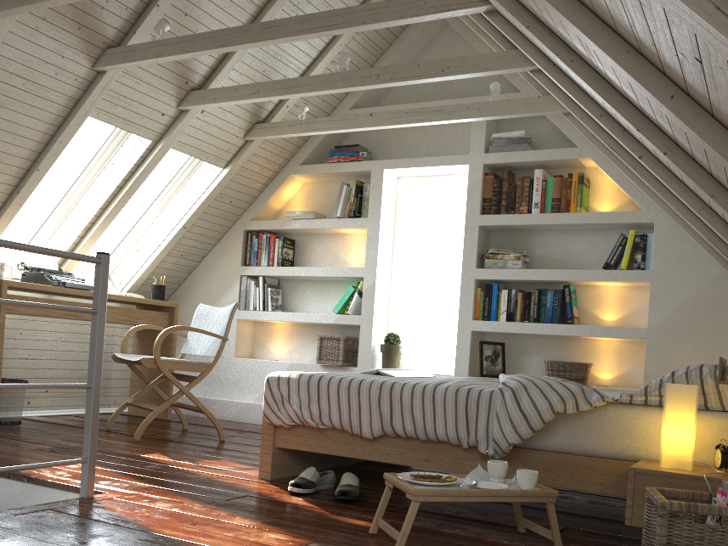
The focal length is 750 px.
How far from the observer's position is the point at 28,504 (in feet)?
9.08

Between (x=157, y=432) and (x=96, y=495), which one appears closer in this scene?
(x=96, y=495)

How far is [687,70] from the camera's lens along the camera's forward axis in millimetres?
1263

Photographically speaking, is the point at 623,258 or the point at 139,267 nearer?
the point at 623,258

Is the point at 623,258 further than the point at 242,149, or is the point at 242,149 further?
the point at 242,149

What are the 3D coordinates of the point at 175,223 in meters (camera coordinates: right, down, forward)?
(-1.29, -0.33, 5.23)

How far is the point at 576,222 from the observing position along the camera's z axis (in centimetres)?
437

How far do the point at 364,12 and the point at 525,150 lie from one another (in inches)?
68.7

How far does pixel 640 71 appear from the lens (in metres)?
1.45

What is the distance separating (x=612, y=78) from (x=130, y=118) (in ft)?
9.99

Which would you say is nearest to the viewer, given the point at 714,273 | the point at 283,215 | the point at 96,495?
the point at 96,495

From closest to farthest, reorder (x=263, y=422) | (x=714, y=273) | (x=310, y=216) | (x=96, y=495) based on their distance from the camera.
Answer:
(x=96, y=495), (x=263, y=422), (x=714, y=273), (x=310, y=216)

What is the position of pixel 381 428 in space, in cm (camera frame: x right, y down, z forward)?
(7, 58, 274)

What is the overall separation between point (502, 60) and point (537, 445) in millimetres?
1838

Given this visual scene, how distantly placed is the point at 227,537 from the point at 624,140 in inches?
73.2

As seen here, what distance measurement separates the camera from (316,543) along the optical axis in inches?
81.1

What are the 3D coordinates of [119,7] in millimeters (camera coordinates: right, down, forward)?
(-1163, -1255, 3776)

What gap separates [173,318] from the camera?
5.15 metres

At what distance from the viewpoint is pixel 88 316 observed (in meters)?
4.57

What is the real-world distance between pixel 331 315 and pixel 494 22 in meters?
2.59

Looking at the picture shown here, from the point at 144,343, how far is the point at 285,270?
111cm

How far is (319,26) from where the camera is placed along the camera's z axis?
327cm

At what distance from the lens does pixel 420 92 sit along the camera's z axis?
5226 mm
